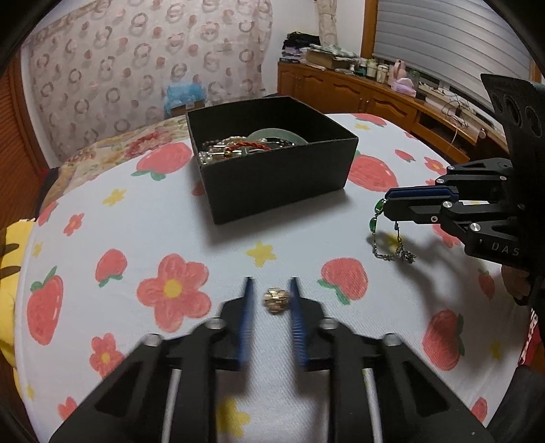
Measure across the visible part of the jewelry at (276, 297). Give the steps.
True span ≈ 1.6 cm
Edge pixels: (273, 314), (278, 288)
Span in the image = √((278 - 273)² + (314 - 288)²) = 26 px
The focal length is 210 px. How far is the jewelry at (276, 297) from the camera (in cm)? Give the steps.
Distance from the camera = focal length × true span / span in the image = 210 × 1.6 / 26 = 12.9 cm
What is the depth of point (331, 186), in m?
0.184
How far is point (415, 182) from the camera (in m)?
0.215
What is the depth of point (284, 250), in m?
0.150
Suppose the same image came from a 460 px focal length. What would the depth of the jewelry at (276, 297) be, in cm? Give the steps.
Distance from the camera = focal length × true span / span in the image = 460 × 1.6 / 26 = 28.3 cm
